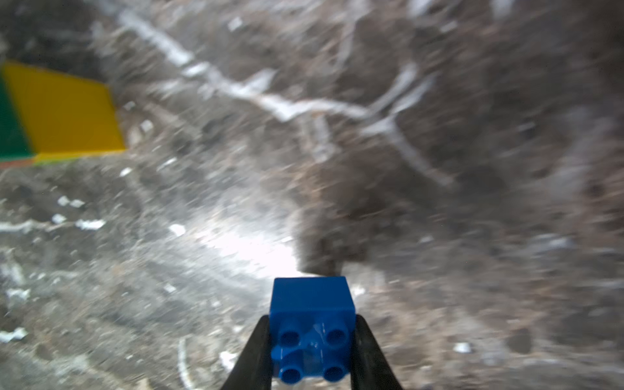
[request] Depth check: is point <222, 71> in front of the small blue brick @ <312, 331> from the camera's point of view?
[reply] no
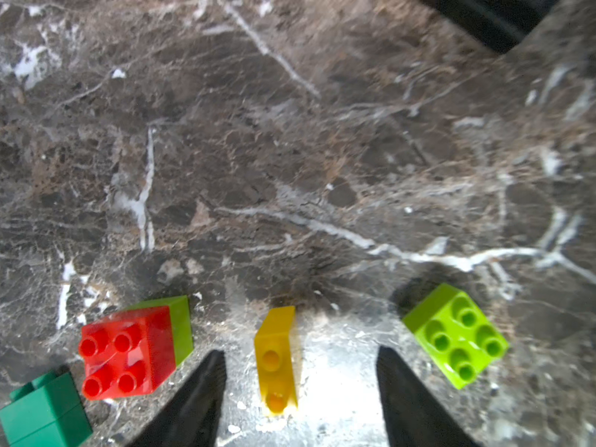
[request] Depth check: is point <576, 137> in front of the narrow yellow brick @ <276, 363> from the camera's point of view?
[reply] no
